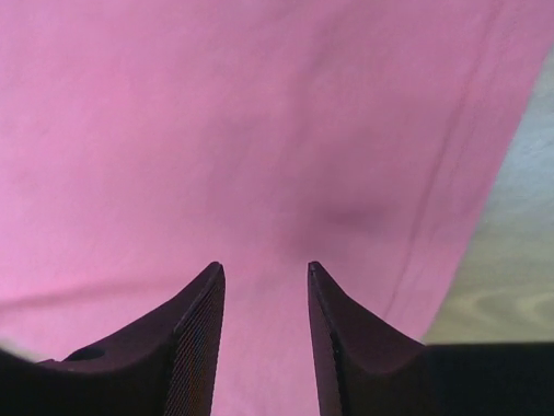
Input: what is the distance from camera to the point at (182, 218) minus the distance to the point at (431, 187)
Options: 7.6 cm | 1.1 cm | 4.0 cm | 2.1 cm
Output: 4.0 cm
Input: Which is closer: the point at (242, 370), the point at (131, 342)?
Options: the point at (131, 342) | the point at (242, 370)
Output: the point at (131, 342)
Input: From the camera, how far is the point at (481, 11)?
Options: 21.1 cm | 13.4 cm
Output: 13.4 cm
Input: How far is the point at (489, 159) from where the picture was taken?
Options: 141.2 cm | 31.8 cm | 15.1 cm | 67.0 cm
Output: 15.1 cm
Input: Is the separation between the point at (200, 8) and the camera under 8 cm?
Options: No | Yes
Output: No
Input: Judging from the image, how far is the point at (431, 187) from the point at (242, 370)?
Options: 7.4 cm | 14.3 cm
Output: 14.3 cm
